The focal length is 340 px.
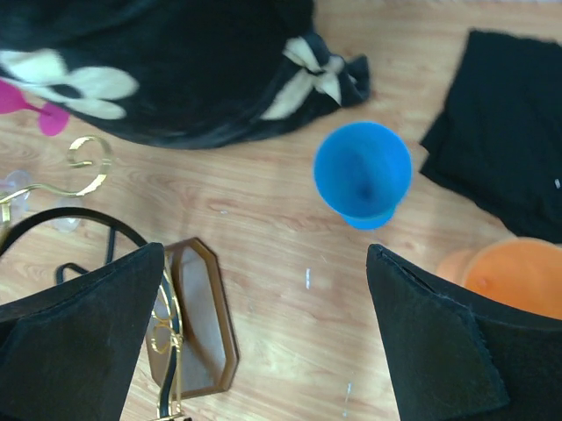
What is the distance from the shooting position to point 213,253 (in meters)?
0.500

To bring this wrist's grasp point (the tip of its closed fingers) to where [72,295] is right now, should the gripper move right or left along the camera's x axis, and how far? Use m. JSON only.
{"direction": "left", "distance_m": 0.048}

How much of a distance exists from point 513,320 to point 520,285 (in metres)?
0.261

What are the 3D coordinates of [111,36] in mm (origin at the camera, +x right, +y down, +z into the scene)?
(-120, -123, 242)

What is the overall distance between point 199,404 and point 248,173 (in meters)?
0.335

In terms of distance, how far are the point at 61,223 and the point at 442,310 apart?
662 mm

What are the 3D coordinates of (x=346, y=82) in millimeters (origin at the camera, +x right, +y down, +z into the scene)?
(84, -156, 421)

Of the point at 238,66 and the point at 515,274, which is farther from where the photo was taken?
the point at 238,66

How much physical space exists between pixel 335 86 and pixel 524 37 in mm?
220

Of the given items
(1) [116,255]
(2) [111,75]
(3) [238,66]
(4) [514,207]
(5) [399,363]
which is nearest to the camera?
(5) [399,363]

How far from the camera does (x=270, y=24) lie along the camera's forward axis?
12.41 inches

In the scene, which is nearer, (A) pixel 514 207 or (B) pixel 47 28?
(B) pixel 47 28

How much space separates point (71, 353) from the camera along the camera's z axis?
0.276 feet

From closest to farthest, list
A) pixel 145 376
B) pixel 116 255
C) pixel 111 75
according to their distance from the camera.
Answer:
pixel 111 75 → pixel 145 376 → pixel 116 255

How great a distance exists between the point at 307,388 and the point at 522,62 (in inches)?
18.31

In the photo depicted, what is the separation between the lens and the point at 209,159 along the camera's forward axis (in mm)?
524

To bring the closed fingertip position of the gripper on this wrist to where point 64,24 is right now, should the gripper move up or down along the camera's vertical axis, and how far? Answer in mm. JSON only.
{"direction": "up", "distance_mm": 143}

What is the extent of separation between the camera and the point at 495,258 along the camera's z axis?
27.5 cm

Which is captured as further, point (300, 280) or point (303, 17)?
point (300, 280)

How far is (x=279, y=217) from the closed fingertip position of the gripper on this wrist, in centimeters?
32.9

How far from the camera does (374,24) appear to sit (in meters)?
0.475

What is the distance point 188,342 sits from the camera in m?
0.481

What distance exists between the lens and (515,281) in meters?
0.279

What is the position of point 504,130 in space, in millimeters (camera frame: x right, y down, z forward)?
(252, -87, 377)

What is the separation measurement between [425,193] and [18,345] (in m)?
0.431

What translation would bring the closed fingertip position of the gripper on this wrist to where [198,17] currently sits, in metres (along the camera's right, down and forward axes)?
(-0.054, -0.164, 0.107)

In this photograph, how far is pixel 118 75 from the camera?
0.911 feet
